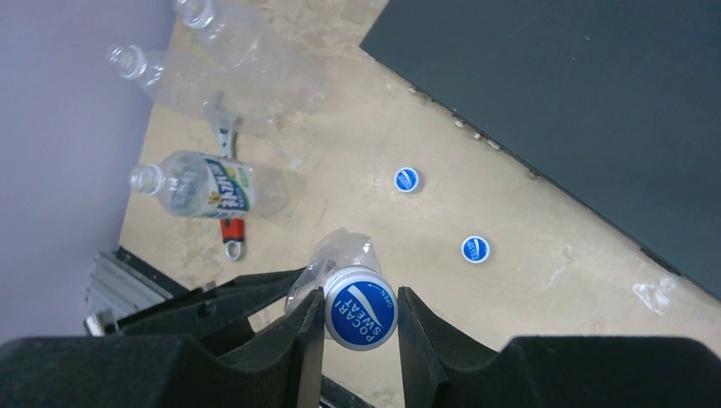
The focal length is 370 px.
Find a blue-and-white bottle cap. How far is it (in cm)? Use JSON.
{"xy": [361, 302], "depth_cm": 13.1}
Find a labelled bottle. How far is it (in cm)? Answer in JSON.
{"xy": [208, 186], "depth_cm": 38.9}
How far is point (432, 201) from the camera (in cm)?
43.0
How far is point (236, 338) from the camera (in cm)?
23.5
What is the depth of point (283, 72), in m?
0.410
